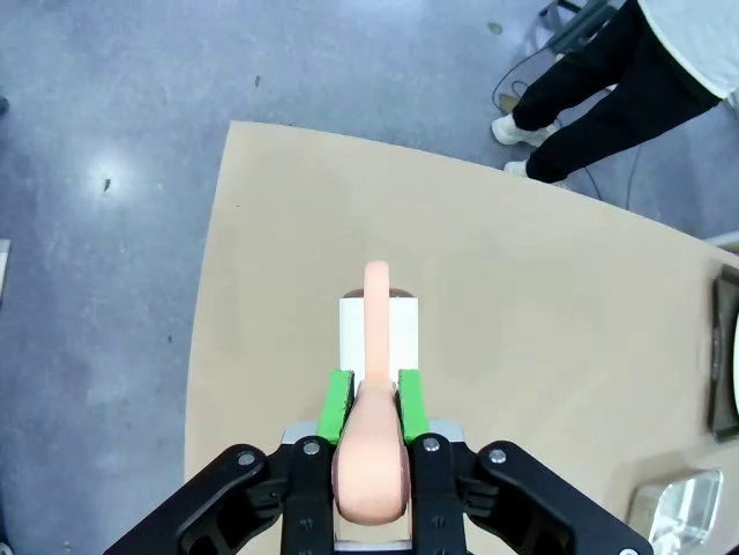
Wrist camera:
camera-to-point at [289, 386] distance:
13.5 in.
farther from viewpoint the point at [164, 110] vs the point at [695, 75]:
The point at [164, 110].
3D distance between the point at [38, 79] and the point at [164, 110]:
23.7 in.
